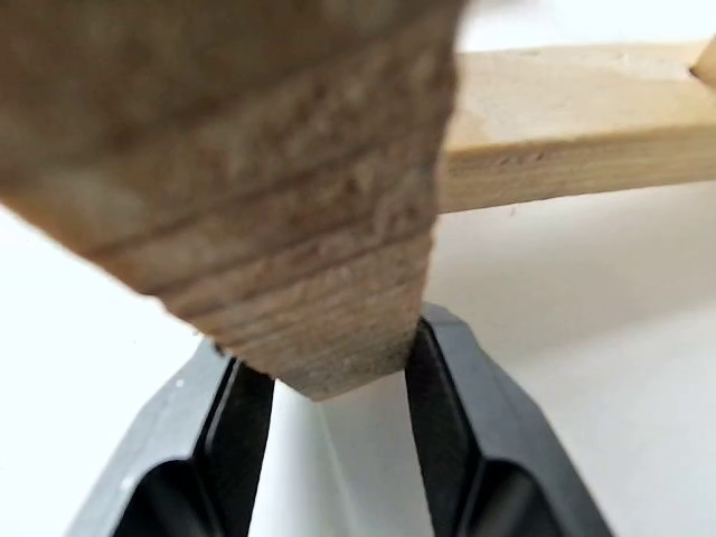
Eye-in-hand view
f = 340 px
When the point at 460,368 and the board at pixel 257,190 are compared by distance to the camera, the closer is the board at pixel 257,190.
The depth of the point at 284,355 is 2.6 in.
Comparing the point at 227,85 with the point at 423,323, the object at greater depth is the point at 423,323.
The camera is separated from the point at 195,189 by 1.5 in.
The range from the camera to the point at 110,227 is 1.5 in.
